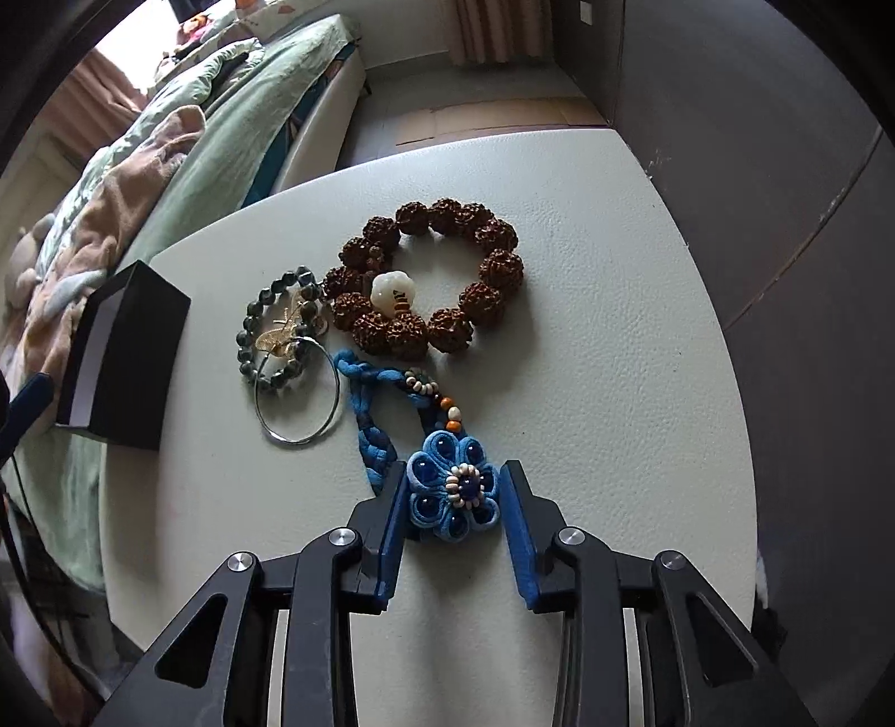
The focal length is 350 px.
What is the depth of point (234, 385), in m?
0.166
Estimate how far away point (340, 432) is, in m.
0.146
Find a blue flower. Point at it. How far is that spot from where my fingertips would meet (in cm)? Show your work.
Where the fingertips would meet: pixel (455, 480), depth ~ 12.9 cm
Blue flower: pixel (452, 478), depth ~ 11.0 cm
Forward = object depth - fingertip depth = 11.0 - 12.9 = -1.9 cm
Right of the fingertips ~ -0.1 cm
Down from the fingertips ~ -0.6 cm
Total distance = sqrt(forward**2 + right**2 + down**2) = sqrt((-1.9)**2 + (-0.1)**2 + (-0.6)**2) = 2.0 cm
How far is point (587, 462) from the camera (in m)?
0.122
